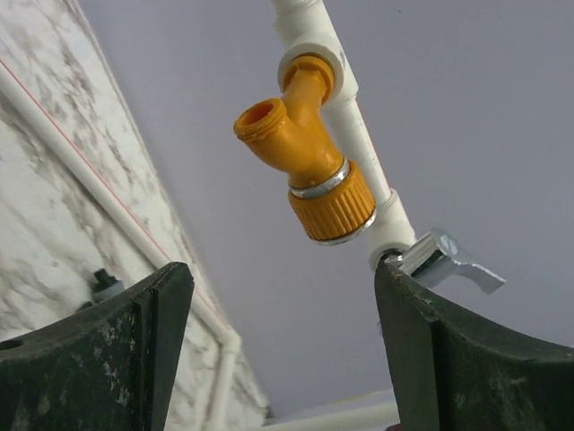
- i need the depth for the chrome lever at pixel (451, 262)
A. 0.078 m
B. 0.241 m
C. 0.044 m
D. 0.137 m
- B
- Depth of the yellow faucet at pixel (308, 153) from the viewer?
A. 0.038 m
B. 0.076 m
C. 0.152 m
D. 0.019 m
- C
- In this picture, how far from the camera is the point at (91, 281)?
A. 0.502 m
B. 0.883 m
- A
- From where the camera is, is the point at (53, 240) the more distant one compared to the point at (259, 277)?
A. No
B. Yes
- A
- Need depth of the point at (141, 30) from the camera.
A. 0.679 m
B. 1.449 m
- A
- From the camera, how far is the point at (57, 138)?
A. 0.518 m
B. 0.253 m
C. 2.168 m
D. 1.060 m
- A
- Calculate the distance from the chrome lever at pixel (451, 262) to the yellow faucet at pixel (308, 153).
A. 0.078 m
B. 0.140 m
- B
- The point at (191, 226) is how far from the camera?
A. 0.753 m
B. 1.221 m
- A
